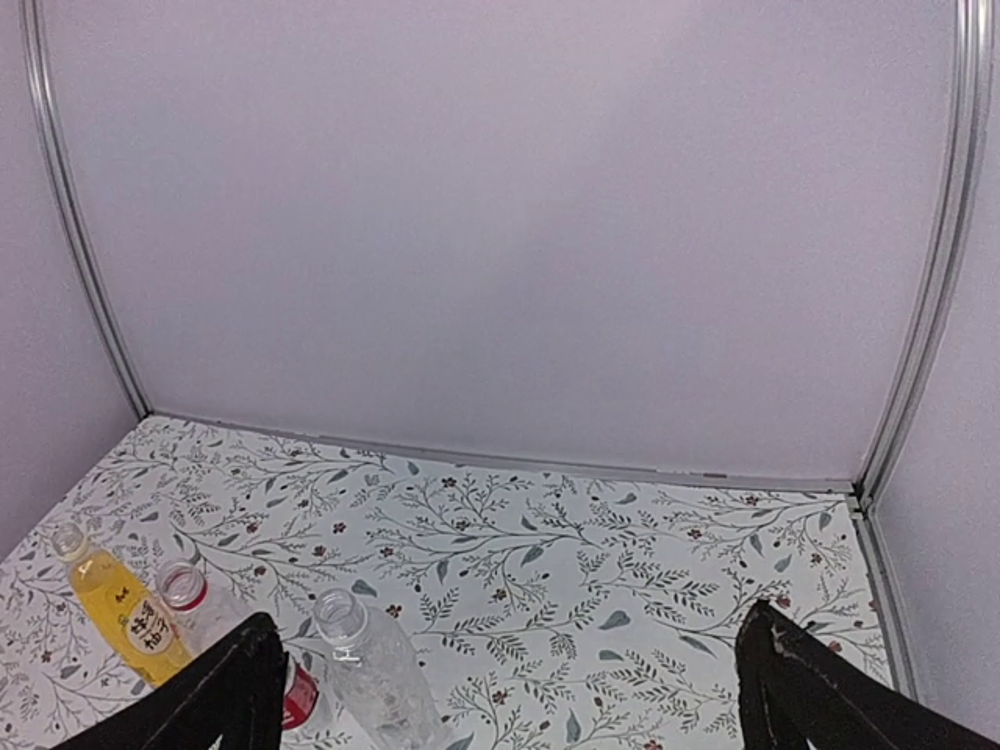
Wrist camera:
the yellow bottle @ (127, 613) distance (gripper tips) (centimetres): 40.3
fingertip approach distance the plain bottle @ (383, 688) (centimetres): 10.9
the plain bottle @ (383, 688) left/right from fingers (centimetres; positive means right): -7.3
up/down move to align with the plain bottle @ (383, 688) (tool frame) (centimetres; count up as positive): -20.5
